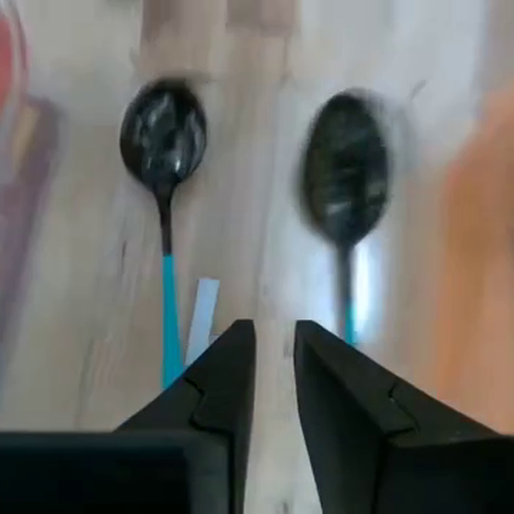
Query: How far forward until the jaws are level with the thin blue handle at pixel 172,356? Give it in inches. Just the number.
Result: 3.7
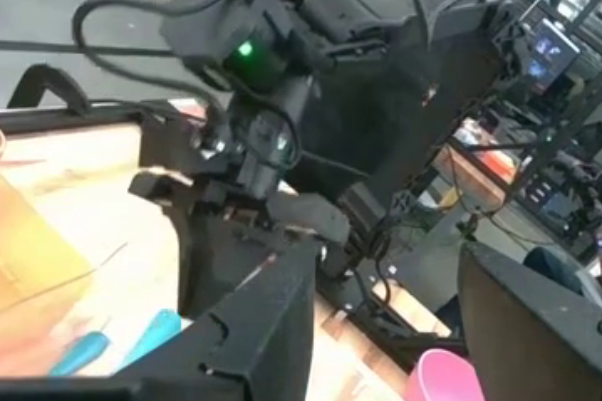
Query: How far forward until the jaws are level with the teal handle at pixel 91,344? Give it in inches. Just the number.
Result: 11.6
